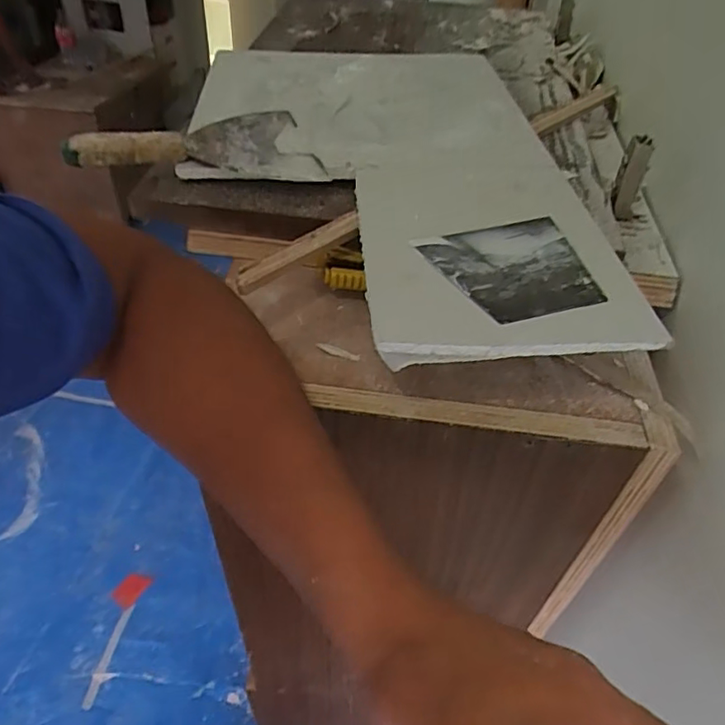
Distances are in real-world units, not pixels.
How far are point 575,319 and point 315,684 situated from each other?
675mm

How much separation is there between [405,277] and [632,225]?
0.789ft

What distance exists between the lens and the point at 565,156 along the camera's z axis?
1.749 feet

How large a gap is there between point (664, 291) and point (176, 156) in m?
0.399

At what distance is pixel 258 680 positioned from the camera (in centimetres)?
80.7

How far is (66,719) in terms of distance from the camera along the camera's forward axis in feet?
5.160

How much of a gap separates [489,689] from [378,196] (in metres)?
0.345

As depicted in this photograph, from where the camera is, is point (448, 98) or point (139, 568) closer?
point (448, 98)

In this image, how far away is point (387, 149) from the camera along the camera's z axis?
0.490m

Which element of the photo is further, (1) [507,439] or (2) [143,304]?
(1) [507,439]

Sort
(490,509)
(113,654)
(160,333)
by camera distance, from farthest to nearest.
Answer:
1. (113,654)
2. (490,509)
3. (160,333)

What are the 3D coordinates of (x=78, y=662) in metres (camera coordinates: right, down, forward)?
(-0.830, 0.879, 1.683)

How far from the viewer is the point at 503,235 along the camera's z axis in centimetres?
39.7

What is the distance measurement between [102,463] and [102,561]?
1.440 feet

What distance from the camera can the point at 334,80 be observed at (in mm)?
574

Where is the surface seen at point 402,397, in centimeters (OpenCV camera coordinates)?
(2.6, 2.3, 37.6)

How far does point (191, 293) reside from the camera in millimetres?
340

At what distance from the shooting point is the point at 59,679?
64.86 inches

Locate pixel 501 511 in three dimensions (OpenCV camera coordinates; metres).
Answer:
(0.104, 0.112, 0.430)

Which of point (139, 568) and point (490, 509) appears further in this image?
point (139, 568)

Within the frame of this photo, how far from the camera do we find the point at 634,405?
380 mm

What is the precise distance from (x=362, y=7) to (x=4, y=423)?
2188 millimetres

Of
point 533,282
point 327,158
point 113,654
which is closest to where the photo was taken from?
point 533,282
